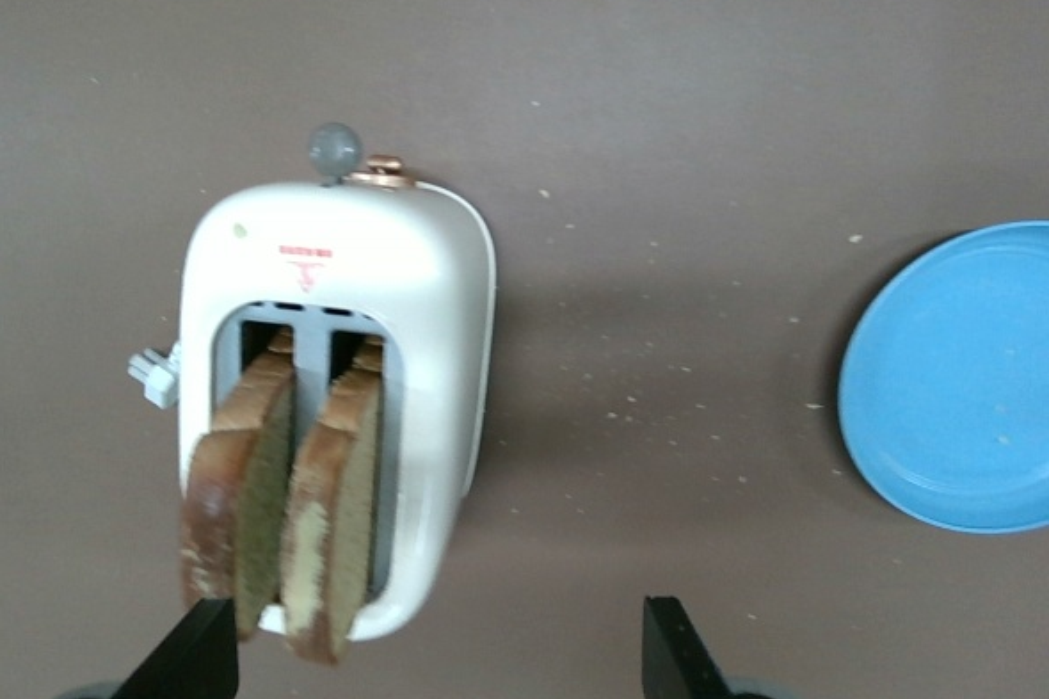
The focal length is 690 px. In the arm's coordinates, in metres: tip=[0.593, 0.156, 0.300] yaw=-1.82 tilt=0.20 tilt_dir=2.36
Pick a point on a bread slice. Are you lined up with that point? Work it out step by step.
Bread slice: at (328, 534)
Where the gripper would land: (517, 326)
Gap right in the image ~ -0.055 m
Gap up in the image ~ -0.025 m
Image right, in the arm's axes = (cos(yaw), sin(yaw)) = (cos(-1.82), sin(-1.82)) = (-0.247, -0.969)
Image up, in the arm's axes = (-sin(yaw), cos(yaw)) = (0.969, -0.247)
Move = gap right * image right + gap up * image up = -0.055 * (-0.247, -0.969) + (-0.025) * (0.969, -0.247) = (-0.011, 0.059) m
New position = tip + move = (0.593, 0.156) + (-0.011, 0.059) = (0.582, 0.215) m
Distance to move = sqrt((-0.011)**2 + 0.059**2) = 0.060 m
Lined up (within 0.02 m)? 0.060 >= 0.02, so no
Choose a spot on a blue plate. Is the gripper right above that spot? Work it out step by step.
Blue plate: at (944, 383)
Where the gripper would land: (517, 326)
Gap right in the image ~ 0.274 m
Gap up in the image ~ -0.035 m
Image right, in the arm's axes = (cos(yaw), sin(yaw)) = (cos(-1.82), sin(-1.82)) = (-0.247, -0.969)
Image up, in the arm's axes = (-sin(yaw), cos(yaw)) = (0.969, -0.247)
Move = gap right * image right + gap up * image up = 0.274 * (-0.247, -0.969) + (-0.035) * (0.969, -0.247) = (-0.102, -0.257) m
New position = tip + move = (0.593, 0.156) + (-0.102, -0.257) = (0.491, -0.101) m
Distance to move = sqrt((-0.102)**2 + (-0.257)**2) = 0.277 m
Lined up (within 0.02 m)? 0.277 >= 0.02, so no
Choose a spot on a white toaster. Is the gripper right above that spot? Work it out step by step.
White toaster: at (379, 253)
Where the gripper would land: (517, 326)
Gap right in the image ~ -0.048 m
Gap up in the image ~ 0.068 m
Image right, in the arm's axes = (cos(yaw), sin(yaw)) = (cos(-1.82), sin(-1.82)) = (-0.247, -0.969)
Image up, in the arm's axes = (-sin(yaw), cos(yaw)) = (0.969, -0.247)
Move = gap right * image right + gap up * image up = -0.048 * (-0.247, -0.969) + 0.068 * (0.969, -0.247) = (0.078, 0.030) m
New position = tip + move = (0.593, 0.156) + (0.078, 0.030) = (0.671, 0.186) m
Distance to move = sqrt(0.078**2 + 0.030**2) = 0.084 m
Lined up (within 0.02 m)? 0.084 >= 0.02, so no
